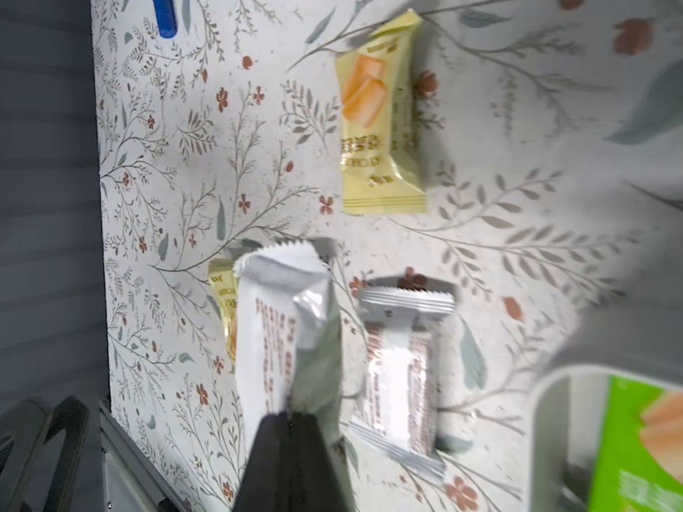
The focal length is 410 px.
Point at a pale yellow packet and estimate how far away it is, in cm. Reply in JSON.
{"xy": [379, 145], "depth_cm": 19.8}
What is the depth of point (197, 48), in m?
0.35
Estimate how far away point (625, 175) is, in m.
0.15
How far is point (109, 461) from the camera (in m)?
0.60
